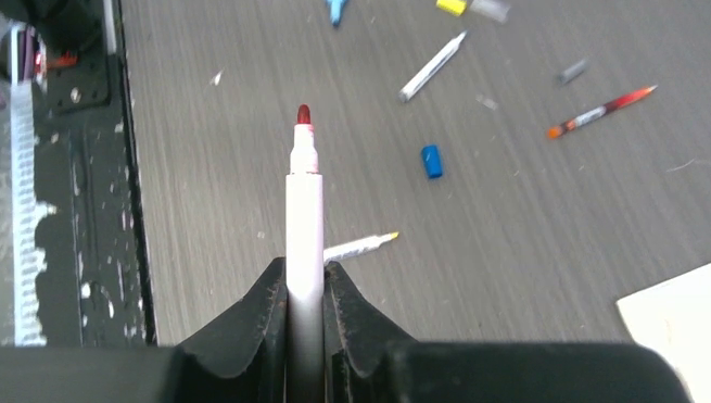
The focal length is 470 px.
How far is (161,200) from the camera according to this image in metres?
0.468

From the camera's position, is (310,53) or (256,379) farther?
(310,53)

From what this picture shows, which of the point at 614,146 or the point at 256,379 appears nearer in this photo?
the point at 256,379

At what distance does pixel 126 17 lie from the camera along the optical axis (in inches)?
21.56

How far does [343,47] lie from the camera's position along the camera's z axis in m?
0.530

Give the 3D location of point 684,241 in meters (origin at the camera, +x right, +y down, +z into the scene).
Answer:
(0.302, 0.037, 0.457)

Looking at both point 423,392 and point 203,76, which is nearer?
point 423,392

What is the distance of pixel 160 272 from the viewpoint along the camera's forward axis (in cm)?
44.3

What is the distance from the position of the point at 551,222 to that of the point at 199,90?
0.391m

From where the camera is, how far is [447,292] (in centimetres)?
43.9

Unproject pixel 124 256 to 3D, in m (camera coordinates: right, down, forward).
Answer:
(-0.230, 0.055, 0.446)

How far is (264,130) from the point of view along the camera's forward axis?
1.624ft

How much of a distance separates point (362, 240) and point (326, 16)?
27.0 cm

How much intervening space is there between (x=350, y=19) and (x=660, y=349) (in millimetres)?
444

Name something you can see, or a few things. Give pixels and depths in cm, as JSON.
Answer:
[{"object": "yellow cap", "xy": [451, 2], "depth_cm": 54.1}, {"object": "white pen", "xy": [304, 209], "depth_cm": 11.1}, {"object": "dark red pen", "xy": [601, 112], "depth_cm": 49.6}, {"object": "grey cap", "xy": [489, 8], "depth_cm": 54.4}]

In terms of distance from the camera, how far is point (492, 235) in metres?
0.458

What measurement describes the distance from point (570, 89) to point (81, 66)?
53.5cm

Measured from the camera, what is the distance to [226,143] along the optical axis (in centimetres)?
49.0
